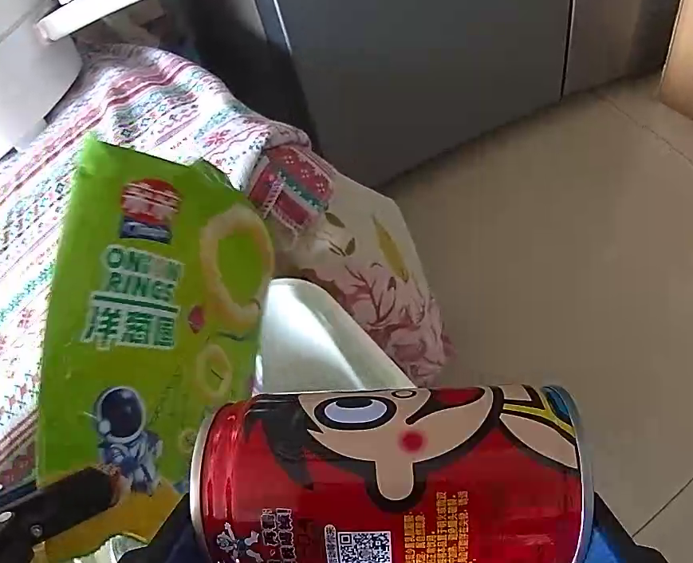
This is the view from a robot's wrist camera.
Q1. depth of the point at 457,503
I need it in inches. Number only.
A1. 3.3

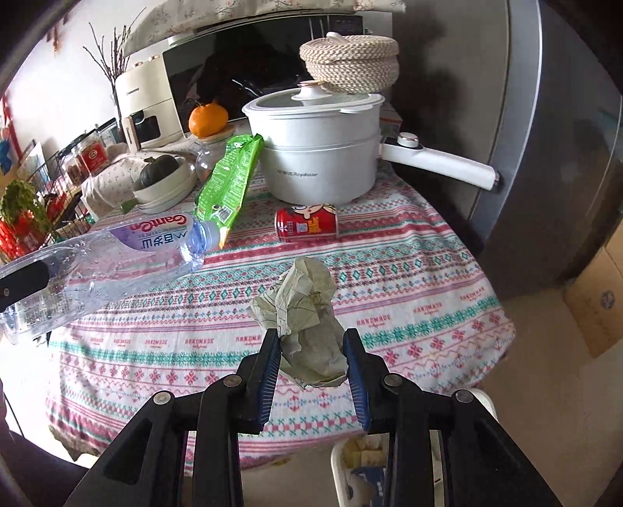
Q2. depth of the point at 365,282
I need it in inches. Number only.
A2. 11.7

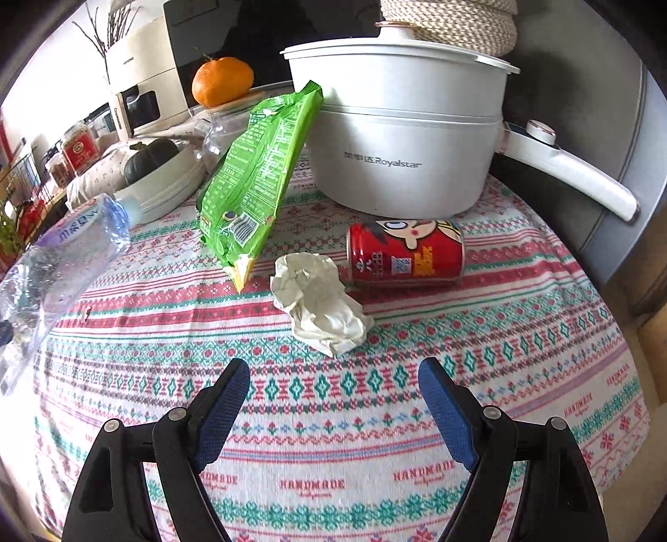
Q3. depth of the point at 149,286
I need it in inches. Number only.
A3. 9.2

